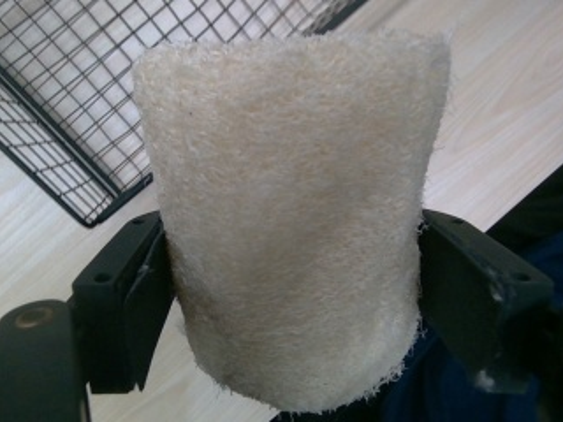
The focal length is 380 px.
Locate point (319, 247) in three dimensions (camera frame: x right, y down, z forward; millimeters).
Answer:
(7, 7, 70)

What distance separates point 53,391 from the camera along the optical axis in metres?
0.05

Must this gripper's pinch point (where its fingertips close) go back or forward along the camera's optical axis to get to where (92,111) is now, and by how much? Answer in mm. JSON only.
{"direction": "forward", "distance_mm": 104}

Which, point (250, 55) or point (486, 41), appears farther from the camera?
point (486, 41)

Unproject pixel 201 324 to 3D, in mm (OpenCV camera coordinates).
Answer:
(-18, 25, 83)

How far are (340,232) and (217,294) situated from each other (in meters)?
0.03

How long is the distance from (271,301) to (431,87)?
4.7cm

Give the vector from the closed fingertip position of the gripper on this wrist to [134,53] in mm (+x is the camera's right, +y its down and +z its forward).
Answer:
(-88, -100, 104)

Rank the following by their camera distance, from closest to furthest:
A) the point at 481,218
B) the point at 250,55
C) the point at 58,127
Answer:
the point at 250,55, the point at 58,127, the point at 481,218

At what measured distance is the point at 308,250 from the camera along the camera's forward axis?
70mm

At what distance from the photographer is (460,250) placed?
0.08 meters

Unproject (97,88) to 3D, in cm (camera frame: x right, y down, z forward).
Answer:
(-10.8, -7.1, 21.6)

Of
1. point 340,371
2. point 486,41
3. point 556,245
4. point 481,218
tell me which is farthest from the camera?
point 556,245

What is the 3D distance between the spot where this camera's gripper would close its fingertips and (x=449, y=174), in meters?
0.21

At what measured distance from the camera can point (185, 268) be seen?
79 millimetres

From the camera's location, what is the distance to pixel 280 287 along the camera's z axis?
7.2cm

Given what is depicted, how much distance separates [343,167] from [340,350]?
3.9 centimetres

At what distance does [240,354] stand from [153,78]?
5.7 cm

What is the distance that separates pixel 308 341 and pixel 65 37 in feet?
0.72

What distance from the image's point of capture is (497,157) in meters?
0.30

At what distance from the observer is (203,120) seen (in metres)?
0.06

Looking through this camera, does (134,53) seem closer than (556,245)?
Yes

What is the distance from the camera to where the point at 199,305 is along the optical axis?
81mm

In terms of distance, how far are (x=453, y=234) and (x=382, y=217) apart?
0.02m

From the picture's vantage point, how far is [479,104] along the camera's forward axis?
28.4cm

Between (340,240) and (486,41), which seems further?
(486,41)

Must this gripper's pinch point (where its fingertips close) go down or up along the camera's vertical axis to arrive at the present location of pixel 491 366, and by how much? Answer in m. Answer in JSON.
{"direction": "down", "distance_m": 0.021}
